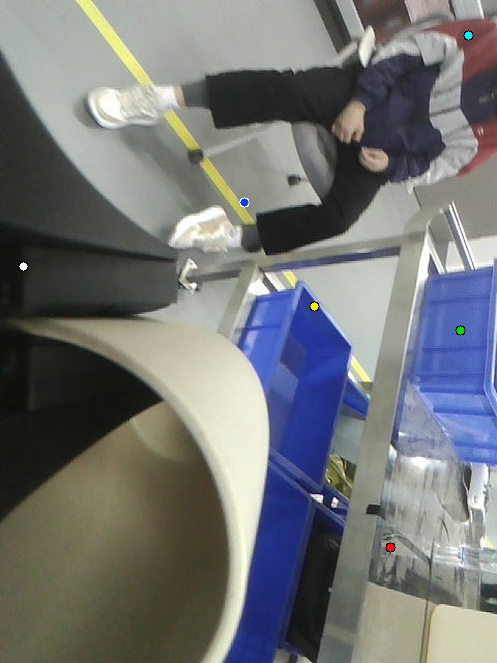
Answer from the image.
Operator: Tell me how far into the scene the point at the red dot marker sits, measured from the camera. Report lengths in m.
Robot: 0.944 meters
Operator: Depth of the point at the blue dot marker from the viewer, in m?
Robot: 2.144 meters
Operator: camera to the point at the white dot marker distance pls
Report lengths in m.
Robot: 0.074 meters
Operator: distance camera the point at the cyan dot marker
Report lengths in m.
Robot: 1.681 meters
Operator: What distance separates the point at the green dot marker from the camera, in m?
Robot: 1.112 meters
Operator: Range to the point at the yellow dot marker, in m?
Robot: 1.420 meters
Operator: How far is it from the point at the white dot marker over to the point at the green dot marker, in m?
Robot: 1.130 meters
